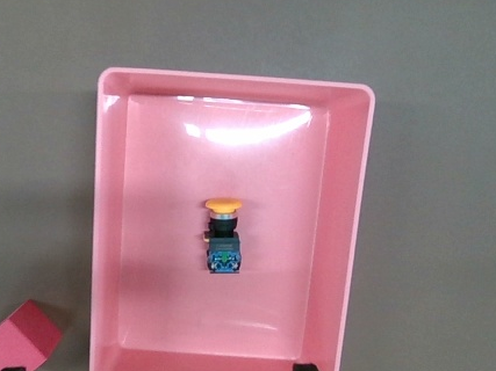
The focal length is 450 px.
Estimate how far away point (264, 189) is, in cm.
49.8
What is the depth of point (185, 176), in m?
0.498
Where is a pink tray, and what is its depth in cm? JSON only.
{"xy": [191, 340], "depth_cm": 53.2}
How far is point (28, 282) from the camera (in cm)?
52.4
